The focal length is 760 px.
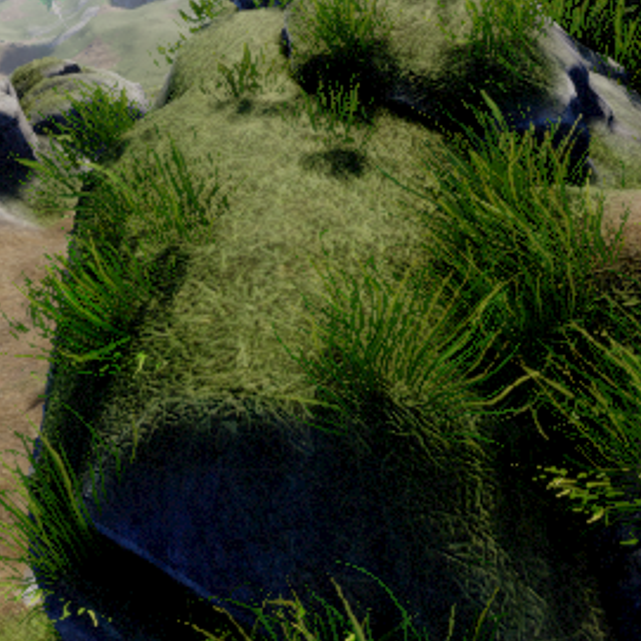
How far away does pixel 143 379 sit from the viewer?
13.5 ft

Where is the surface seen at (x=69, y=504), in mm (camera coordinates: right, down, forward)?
(-1244, 879, 3829)

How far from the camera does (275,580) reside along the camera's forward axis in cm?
375

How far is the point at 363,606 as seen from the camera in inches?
147

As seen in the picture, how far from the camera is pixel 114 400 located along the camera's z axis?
418 centimetres

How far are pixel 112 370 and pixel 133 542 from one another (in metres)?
0.95

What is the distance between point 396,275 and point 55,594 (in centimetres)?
249

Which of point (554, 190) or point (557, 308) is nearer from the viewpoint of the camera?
point (557, 308)

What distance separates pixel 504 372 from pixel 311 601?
1670 mm

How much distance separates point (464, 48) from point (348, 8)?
1.16 m

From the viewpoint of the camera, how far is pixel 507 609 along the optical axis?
12.5ft

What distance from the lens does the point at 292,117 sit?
6509mm

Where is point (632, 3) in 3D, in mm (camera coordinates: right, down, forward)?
(3887, -4030, 9745)

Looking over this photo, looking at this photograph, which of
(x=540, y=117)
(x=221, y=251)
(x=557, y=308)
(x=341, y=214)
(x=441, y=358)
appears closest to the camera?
(x=441, y=358)

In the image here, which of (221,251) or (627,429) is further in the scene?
(221,251)

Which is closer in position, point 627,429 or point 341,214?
point 627,429

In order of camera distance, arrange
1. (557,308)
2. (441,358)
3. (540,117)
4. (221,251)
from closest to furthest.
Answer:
(441,358) → (557,308) → (221,251) → (540,117)

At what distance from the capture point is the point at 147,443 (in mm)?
3921

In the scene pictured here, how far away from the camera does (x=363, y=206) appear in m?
5.41

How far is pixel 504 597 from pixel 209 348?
171cm

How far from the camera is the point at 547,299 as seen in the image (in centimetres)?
463

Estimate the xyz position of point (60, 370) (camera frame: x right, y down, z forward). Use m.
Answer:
(-1.55, 0.29, 4.48)

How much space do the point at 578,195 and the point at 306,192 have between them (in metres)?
1.73
